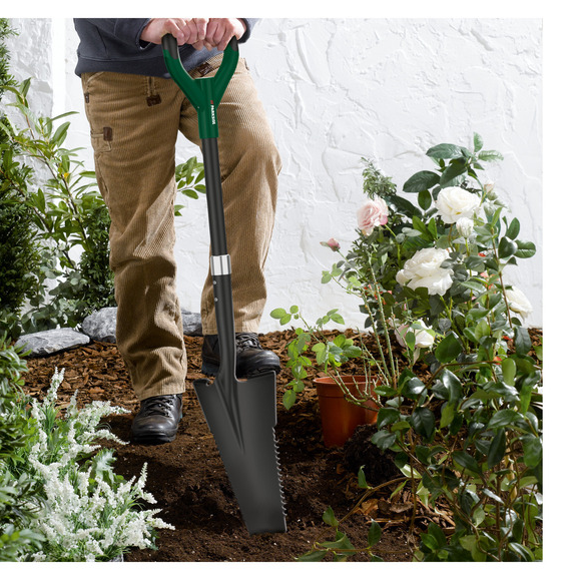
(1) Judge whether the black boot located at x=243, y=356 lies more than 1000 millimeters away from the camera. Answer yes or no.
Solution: Yes
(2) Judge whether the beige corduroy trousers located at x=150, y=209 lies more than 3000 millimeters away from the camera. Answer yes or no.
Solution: No
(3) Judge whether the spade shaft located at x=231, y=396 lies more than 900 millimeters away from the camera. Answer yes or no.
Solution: Yes
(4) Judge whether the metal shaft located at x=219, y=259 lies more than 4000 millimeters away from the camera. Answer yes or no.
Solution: No
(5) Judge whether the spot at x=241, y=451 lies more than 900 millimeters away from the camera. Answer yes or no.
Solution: Yes
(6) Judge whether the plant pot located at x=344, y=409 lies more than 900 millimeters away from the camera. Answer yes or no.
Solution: Yes
